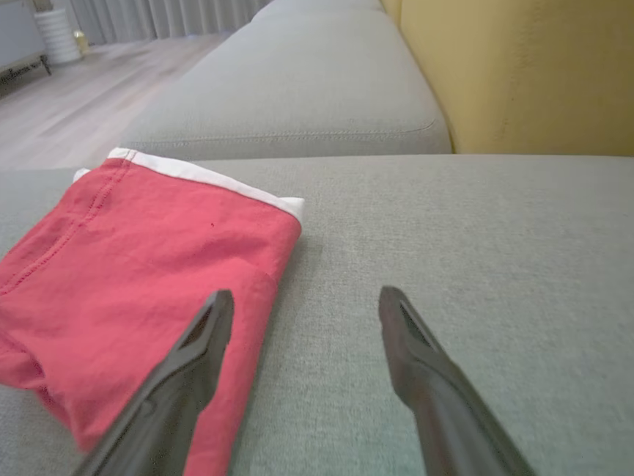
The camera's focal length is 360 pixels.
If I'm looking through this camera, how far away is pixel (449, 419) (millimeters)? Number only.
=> 67
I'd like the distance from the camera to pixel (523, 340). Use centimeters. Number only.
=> 19.2
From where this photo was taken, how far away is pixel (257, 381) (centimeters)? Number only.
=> 17.9
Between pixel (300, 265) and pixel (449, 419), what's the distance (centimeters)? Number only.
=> 18.0
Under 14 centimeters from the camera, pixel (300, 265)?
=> Nope.
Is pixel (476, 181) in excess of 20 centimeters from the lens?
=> Yep.
